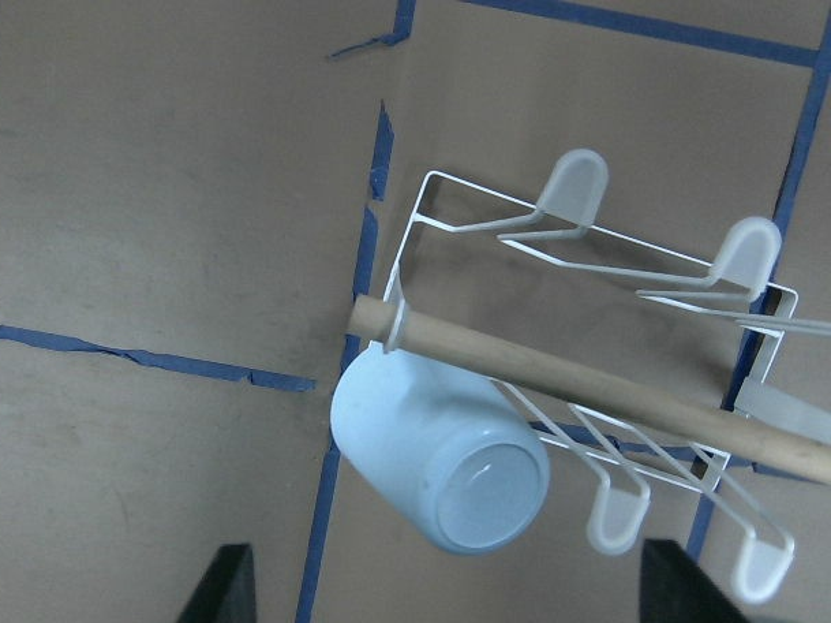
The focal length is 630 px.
The cup at column 423, row 426 sits 0.08 meters from the gripper's fingertips.
